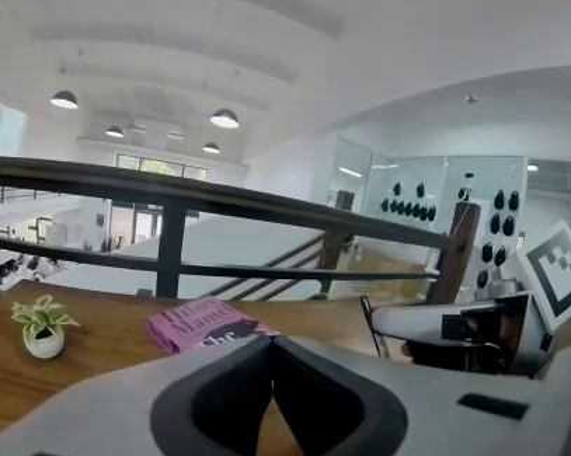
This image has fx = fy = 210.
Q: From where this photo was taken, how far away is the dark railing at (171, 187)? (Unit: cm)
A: 45.7 centimeters from the camera.
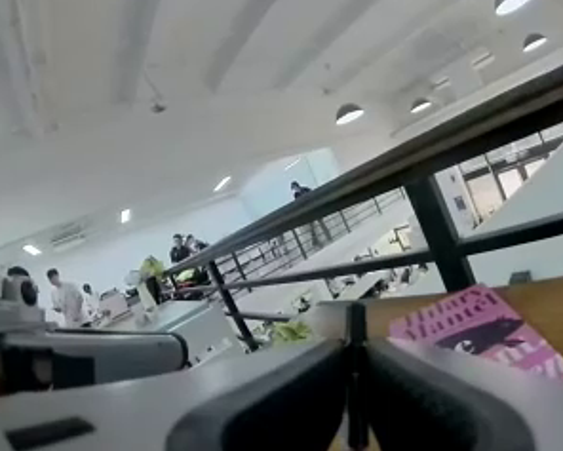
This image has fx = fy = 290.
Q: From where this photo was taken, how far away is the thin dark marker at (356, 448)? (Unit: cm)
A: 10.2 centimeters from the camera.
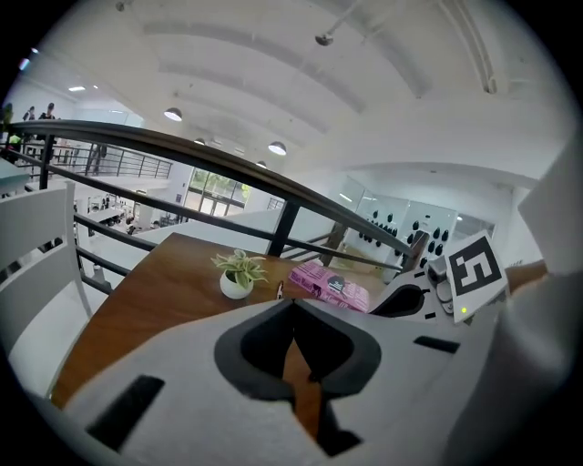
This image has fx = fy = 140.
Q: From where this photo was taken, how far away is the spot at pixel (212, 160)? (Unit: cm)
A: 37.3 centimeters from the camera.
